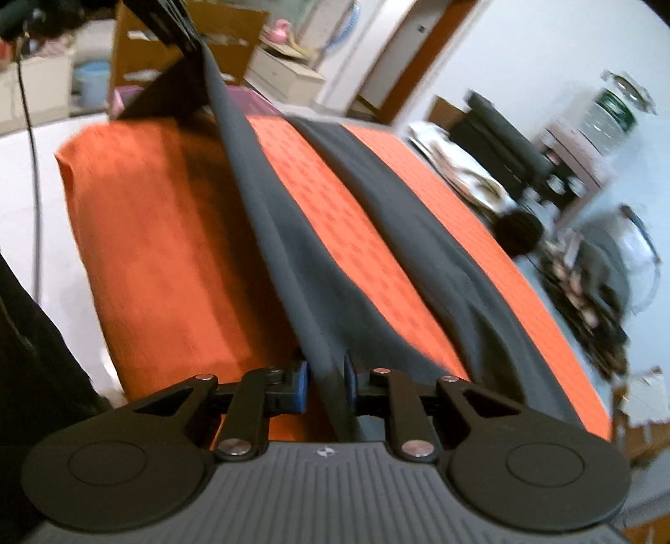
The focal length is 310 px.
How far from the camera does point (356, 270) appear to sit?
0.955 ft

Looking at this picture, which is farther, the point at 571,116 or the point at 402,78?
the point at 402,78

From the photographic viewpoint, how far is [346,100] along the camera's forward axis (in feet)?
9.029

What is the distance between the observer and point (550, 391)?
0.990ft

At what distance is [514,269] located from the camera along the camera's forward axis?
501 millimetres

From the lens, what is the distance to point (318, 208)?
0.324 meters

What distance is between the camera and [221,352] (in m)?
0.183

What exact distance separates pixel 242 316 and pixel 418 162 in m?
0.514

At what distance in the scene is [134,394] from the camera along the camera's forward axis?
14.5cm

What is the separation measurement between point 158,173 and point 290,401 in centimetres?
25.3

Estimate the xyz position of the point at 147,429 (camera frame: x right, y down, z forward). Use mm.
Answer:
(-40, 33, 54)

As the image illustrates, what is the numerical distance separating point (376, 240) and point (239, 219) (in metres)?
0.151

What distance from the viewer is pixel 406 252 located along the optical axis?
326 millimetres

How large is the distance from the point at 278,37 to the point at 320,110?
92.5 cm

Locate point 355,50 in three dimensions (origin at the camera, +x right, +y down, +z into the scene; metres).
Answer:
(0.241, -2.055, 2.214)

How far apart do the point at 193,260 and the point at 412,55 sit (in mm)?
4061

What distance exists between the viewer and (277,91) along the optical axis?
8.186 ft

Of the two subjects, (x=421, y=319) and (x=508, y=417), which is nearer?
(x=508, y=417)

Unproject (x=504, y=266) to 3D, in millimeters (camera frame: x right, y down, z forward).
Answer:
(307, -24, 481)

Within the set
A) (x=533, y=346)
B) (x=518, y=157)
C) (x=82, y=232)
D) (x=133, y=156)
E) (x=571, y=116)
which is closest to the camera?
(x=82, y=232)

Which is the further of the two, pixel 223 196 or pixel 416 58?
pixel 416 58

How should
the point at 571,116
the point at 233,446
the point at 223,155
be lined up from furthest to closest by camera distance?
the point at 571,116, the point at 223,155, the point at 233,446

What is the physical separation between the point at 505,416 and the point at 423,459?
26 millimetres
